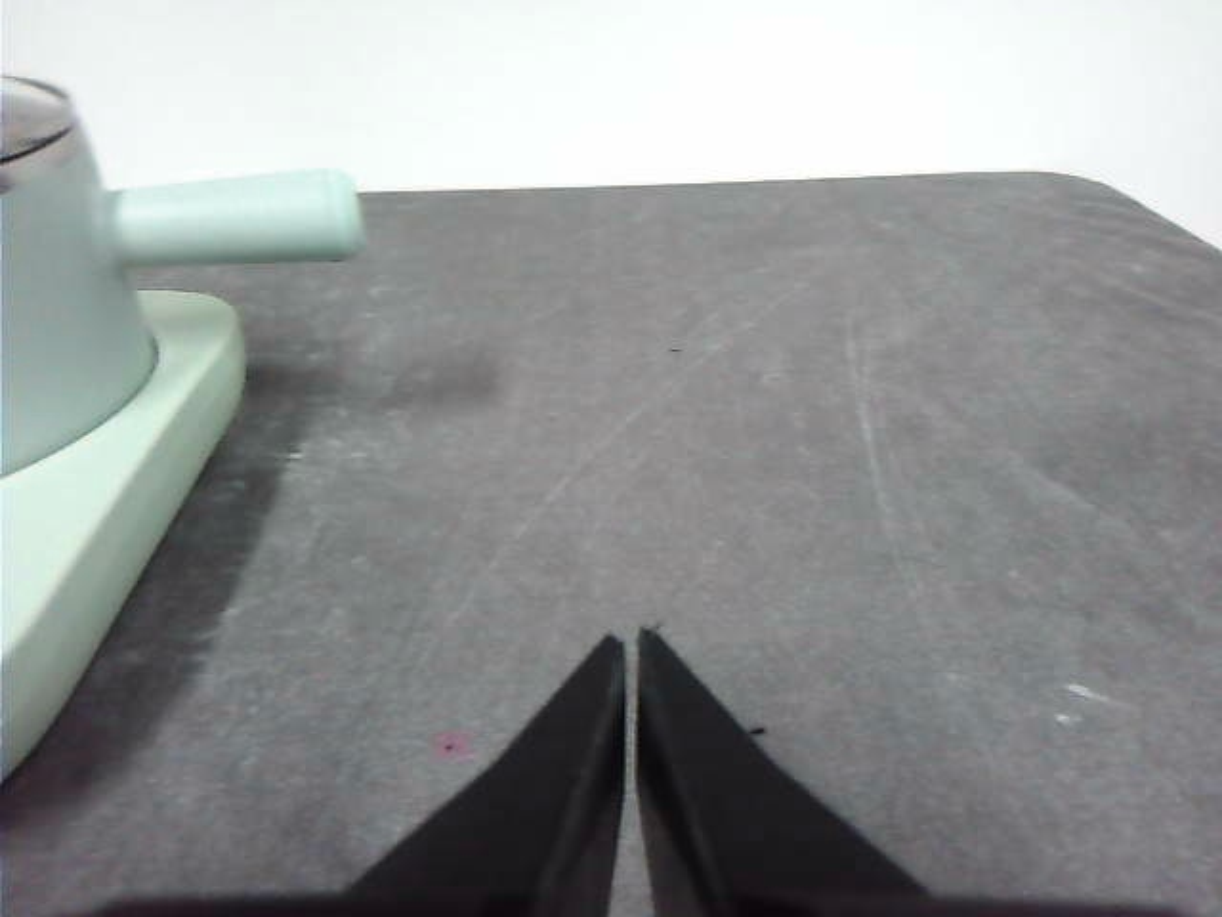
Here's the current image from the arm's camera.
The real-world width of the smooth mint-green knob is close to 2.9 centimeters.
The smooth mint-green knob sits 29.8 centimeters from the camera.
